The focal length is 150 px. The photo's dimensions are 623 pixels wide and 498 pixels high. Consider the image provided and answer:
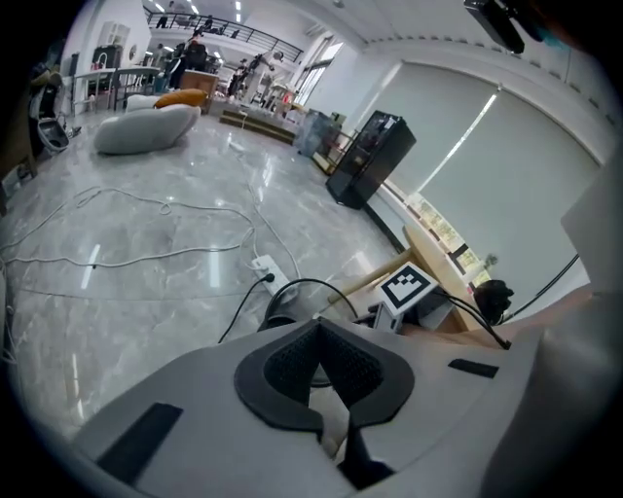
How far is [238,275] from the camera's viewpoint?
0.513 metres

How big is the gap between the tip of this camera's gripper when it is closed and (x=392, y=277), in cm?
13.0

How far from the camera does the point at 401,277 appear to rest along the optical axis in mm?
181

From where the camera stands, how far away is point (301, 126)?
7.346 ft

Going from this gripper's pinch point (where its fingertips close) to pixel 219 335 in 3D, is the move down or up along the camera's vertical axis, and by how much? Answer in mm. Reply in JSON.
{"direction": "down", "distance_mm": 208}

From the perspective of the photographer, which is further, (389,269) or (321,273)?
(321,273)

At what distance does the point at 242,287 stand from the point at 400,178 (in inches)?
81.77

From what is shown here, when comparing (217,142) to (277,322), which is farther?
(217,142)

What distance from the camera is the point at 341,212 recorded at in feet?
4.610

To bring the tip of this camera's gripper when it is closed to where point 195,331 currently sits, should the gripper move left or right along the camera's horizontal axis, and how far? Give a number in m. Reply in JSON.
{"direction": "left", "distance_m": 0.362}

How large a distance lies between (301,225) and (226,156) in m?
0.961

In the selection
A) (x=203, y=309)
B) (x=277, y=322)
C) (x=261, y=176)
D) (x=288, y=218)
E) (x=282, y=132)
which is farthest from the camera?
(x=282, y=132)

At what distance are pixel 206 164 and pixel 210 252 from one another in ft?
2.610

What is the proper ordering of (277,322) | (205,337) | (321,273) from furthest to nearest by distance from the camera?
(321,273)
(277,322)
(205,337)

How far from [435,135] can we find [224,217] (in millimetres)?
2314

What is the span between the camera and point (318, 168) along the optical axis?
2.171 meters

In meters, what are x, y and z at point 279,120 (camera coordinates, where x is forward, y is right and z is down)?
(2.473, -0.765, -2.710)

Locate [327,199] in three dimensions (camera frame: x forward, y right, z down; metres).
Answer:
(1.442, 0.115, -0.490)

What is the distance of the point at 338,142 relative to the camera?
2.255 m

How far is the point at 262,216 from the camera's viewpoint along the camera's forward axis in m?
0.794

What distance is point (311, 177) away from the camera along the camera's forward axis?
1.680 meters

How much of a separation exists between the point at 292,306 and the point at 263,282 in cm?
14.8

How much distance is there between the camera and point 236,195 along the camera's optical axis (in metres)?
0.790

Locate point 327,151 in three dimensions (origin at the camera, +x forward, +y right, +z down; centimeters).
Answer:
(234.7, 20.4, -173.9)

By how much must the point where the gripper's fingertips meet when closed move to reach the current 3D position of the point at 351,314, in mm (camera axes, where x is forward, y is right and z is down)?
(561, 166, 272)

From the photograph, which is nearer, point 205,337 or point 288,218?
point 205,337

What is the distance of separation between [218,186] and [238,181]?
165 millimetres
